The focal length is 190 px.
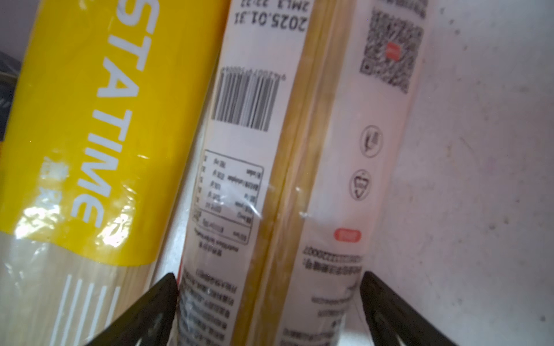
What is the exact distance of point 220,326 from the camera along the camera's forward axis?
0.070 meters

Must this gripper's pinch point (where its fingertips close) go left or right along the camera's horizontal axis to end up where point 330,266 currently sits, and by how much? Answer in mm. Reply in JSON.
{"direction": "right", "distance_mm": 24}

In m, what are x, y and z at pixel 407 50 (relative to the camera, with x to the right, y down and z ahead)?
(0.050, -0.040, 0.068)

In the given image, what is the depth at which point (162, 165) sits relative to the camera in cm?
8.8

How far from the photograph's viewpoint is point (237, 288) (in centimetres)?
6.9

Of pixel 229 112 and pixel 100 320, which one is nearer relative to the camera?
pixel 229 112

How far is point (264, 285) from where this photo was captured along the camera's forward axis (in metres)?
0.068

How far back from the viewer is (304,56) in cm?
6.6

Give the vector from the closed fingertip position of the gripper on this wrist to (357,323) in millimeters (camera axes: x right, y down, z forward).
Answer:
(47, 20, 2)

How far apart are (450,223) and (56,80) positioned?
18.1 centimetres

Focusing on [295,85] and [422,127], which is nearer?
[295,85]

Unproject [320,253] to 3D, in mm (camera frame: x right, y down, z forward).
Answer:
(19, 26, 67)

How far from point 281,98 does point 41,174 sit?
4.15 inches

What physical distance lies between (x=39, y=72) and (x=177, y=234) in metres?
0.088

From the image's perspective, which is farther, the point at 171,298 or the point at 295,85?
the point at 171,298

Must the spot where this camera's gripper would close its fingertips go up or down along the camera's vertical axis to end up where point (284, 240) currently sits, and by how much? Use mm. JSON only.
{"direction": "up", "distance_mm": 29}

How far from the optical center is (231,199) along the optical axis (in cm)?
7.0

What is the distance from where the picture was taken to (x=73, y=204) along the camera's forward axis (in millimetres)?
84

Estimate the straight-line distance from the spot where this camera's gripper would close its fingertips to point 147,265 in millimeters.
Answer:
58

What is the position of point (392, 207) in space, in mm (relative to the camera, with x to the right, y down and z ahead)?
(60, 16, 92)

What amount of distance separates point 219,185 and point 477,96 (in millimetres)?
116

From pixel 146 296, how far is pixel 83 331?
49 mm

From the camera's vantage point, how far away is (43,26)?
0.080 metres

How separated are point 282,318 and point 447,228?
8.4 cm

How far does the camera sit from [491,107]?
0.084 meters
